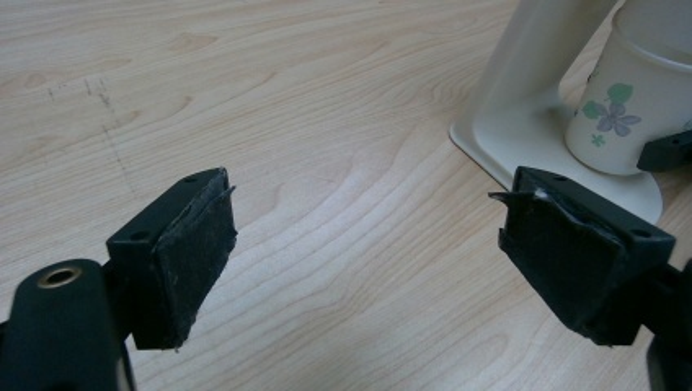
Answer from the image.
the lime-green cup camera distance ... Lime-green cup not visible
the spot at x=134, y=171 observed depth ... 19.8 centimeters
